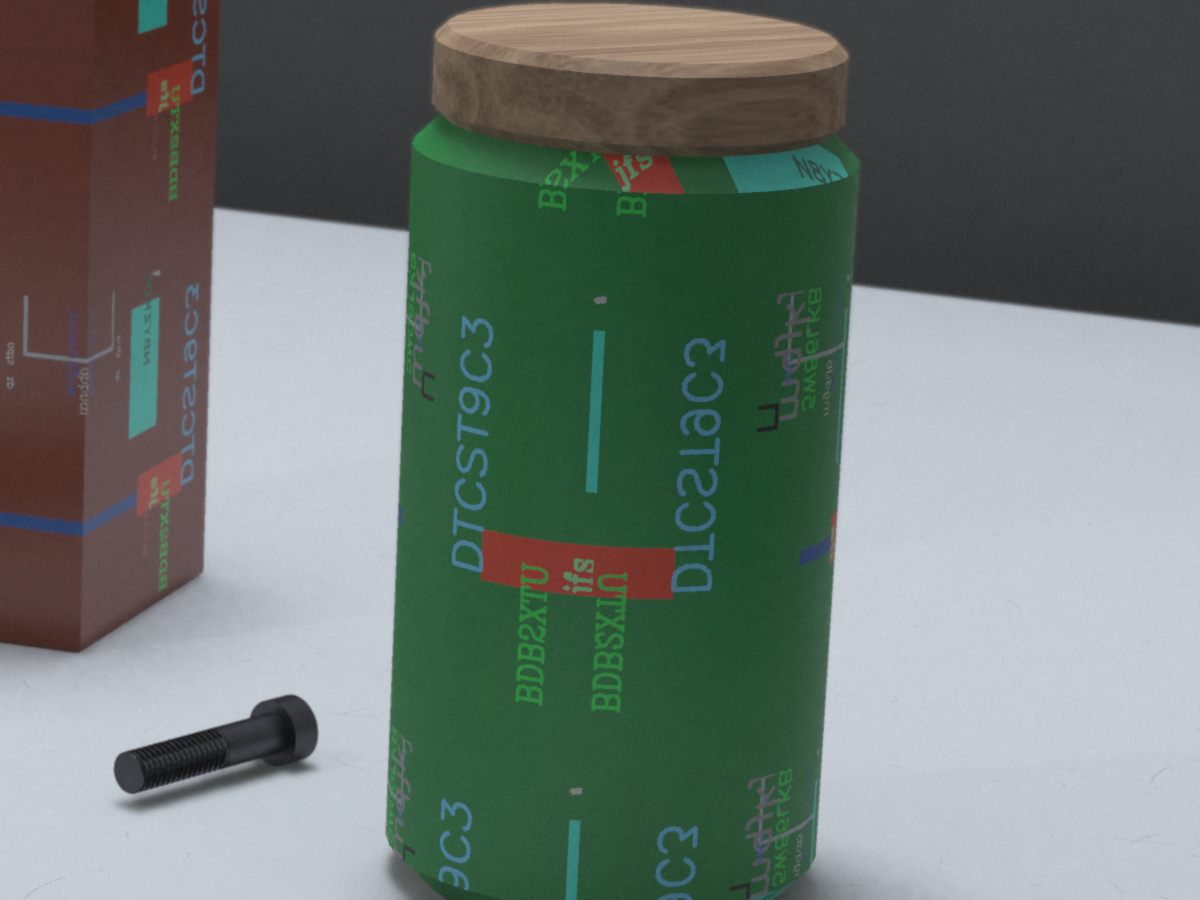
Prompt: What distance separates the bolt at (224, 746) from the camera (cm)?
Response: 79.5 cm

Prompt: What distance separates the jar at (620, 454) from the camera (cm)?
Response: 70.6 cm

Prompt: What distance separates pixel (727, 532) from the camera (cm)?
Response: 71.4 cm

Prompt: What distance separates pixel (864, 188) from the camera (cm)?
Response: 131.6 cm

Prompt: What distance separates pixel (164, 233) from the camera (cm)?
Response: 89.0 cm

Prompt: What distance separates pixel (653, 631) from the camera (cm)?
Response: 71.4 cm

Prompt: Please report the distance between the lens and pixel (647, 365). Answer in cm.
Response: 70.3 cm

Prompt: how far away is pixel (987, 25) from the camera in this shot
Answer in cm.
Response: 129.3 cm

